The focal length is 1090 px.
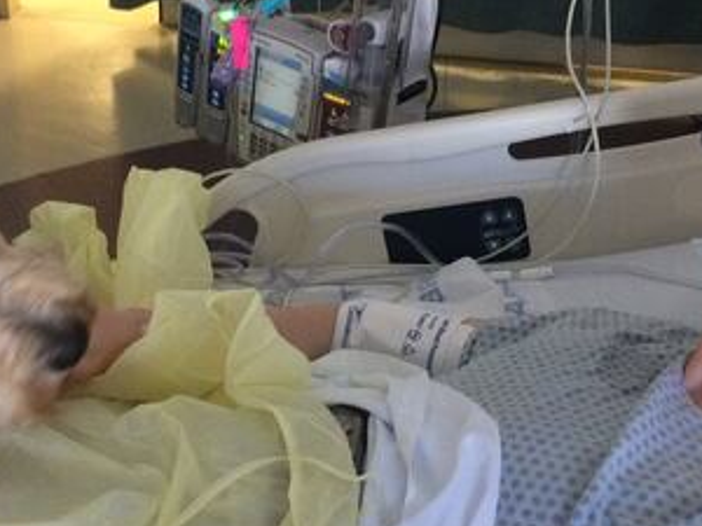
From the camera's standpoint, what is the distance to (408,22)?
2.20 meters

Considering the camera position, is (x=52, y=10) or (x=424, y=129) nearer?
(x=424, y=129)

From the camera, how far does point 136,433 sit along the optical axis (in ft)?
3.44

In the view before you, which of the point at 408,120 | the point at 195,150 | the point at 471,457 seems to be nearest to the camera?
the point at 471,457

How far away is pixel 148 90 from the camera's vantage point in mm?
3056

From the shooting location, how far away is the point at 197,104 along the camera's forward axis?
252 cm

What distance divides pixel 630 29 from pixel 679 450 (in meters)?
2.27

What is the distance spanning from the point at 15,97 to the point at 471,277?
1.85 m

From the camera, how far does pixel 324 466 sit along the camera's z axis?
3.21 ft

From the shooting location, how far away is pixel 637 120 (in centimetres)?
153

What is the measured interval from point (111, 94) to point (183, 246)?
1750 mm

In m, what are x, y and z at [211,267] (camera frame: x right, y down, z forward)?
(-0.19, 0.01, 1.50)

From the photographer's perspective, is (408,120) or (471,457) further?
(408,120)

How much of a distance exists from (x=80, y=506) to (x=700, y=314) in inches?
34.7

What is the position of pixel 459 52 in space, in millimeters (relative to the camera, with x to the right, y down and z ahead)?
(325, -630, 3299)

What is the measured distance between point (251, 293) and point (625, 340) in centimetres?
42

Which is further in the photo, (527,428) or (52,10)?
(52,10)

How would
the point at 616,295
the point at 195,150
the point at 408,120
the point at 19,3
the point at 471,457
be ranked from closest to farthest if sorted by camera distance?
the point at 471,457
the point at 616,295
the point at 408,120
the point at 195,150
the point at 19,3

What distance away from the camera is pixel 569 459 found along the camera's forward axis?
3.33 ft

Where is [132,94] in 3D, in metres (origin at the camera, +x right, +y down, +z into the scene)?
(-0.60, -0.46, 3.03)

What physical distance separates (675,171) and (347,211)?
474 mm

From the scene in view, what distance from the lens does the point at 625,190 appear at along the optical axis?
1.59m

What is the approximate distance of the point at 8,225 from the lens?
2.37 m
